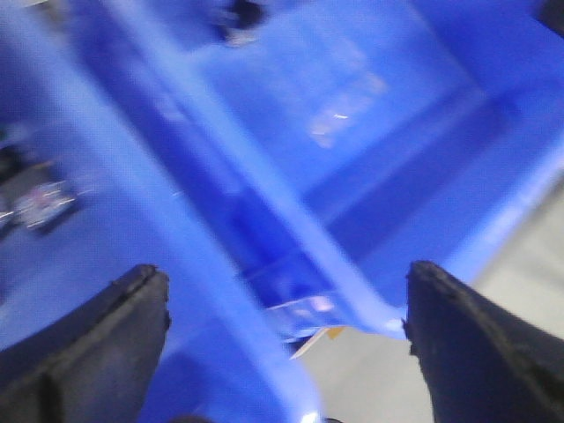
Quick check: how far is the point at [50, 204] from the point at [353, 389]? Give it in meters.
approx 1.111 meters
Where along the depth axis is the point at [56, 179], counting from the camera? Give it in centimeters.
I'd say 32.5 centimeters.
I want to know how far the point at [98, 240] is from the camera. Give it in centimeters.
Around 35.3 centimeters.
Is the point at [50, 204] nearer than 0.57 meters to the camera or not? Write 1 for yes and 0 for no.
1
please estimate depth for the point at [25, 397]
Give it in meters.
I'd say 0.057 meters.
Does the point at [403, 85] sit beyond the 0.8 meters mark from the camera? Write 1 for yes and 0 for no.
0
